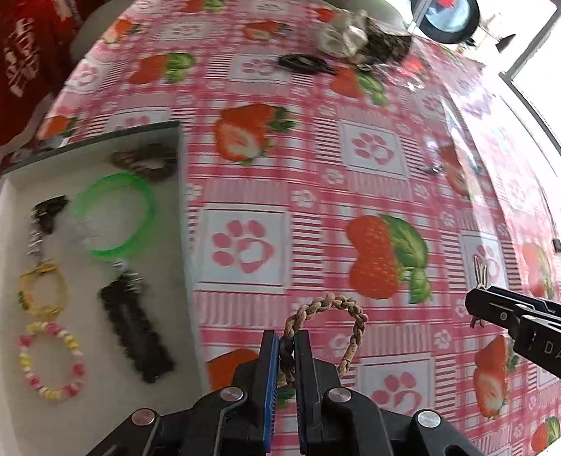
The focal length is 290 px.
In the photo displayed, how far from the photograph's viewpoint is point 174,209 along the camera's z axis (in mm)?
222

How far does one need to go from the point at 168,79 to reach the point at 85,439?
0.383 meters

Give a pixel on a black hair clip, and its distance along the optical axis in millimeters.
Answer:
[305, 63], 333 millimeters

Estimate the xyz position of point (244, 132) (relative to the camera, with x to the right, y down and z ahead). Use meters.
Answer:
(-0.036, -0.097, 0.275)

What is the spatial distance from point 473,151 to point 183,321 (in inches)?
16.24

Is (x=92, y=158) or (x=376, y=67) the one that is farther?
(x=376, y=67)

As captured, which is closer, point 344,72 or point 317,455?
point 317,455

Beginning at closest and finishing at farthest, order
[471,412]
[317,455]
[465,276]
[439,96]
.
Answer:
[317,455]
[471,412]
[465,276]
[439,96]

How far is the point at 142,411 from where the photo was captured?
6.3 centimetres

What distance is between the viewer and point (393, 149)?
0.973 feet

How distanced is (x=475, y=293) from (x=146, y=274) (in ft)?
0.785

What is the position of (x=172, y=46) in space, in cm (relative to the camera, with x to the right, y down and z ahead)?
(-15.9, -27.5, 34.1)

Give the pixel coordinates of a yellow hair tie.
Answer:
[40,294]

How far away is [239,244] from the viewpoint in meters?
0.223

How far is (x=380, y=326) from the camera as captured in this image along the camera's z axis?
8.27 inches

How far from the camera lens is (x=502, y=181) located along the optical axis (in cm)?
31.9

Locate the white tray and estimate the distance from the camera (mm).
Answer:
(87, 304), 180 mm

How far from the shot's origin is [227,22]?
0.388 m

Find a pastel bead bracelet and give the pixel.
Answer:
(51, 367)

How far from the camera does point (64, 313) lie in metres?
0.173

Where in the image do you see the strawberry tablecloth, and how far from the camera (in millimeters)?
[330, 190], 258 millimeters

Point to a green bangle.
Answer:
(114,215)

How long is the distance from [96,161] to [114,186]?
4.0 cm
